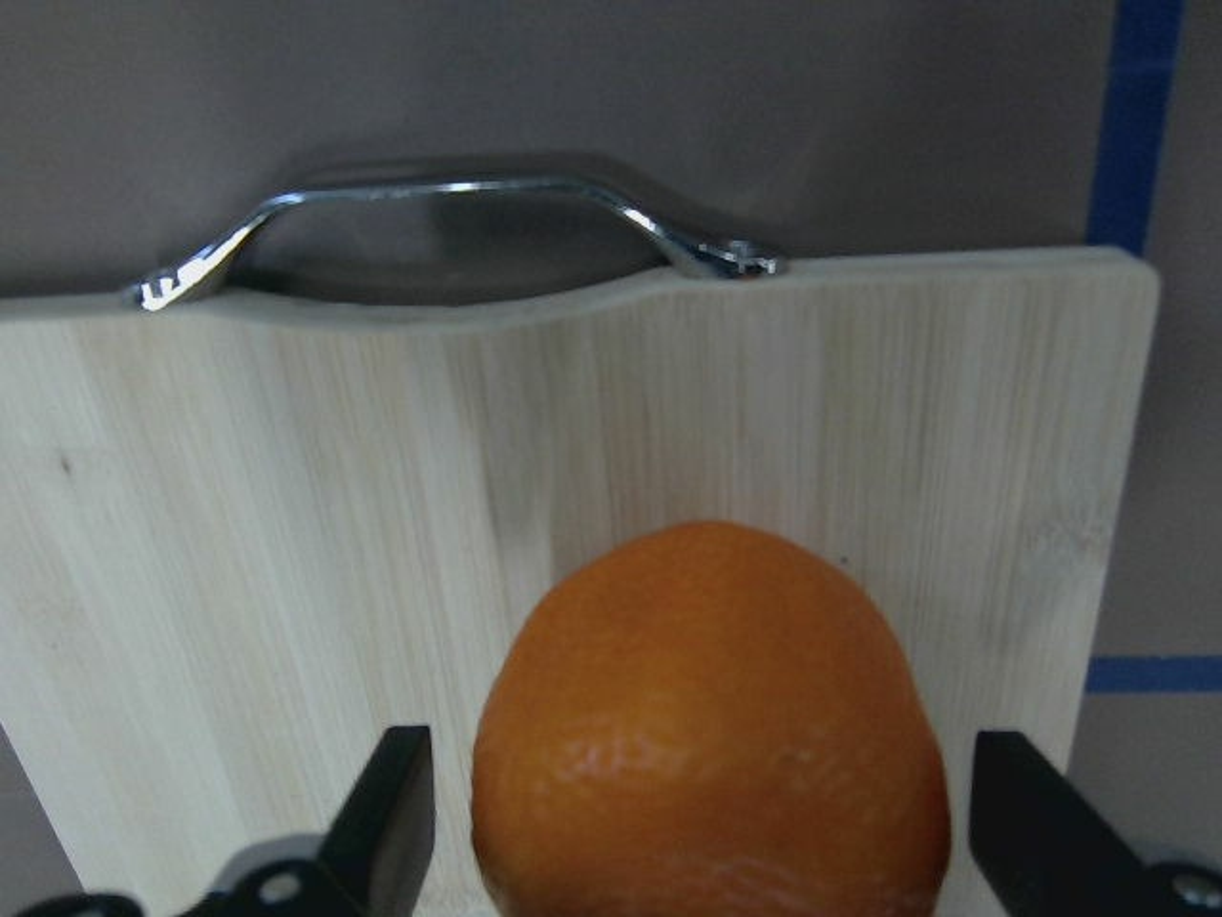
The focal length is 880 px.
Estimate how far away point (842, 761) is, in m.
0.123
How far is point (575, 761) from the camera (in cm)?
12.6
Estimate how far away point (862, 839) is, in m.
0.120
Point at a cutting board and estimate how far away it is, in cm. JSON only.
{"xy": [291, 516], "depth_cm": 17.6}
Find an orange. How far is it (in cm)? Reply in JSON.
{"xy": [707, 744], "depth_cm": 12.3}
